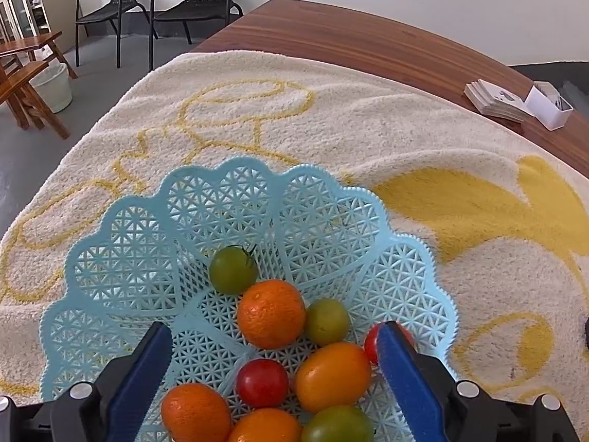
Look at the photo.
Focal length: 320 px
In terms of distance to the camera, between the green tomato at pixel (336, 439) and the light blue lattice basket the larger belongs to the light blue lattice basket.
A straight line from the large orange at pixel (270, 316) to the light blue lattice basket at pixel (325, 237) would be 7 centimetres long.
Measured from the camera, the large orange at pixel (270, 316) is 16 centimetres away.
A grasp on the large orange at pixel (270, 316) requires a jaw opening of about 4 centimetres.
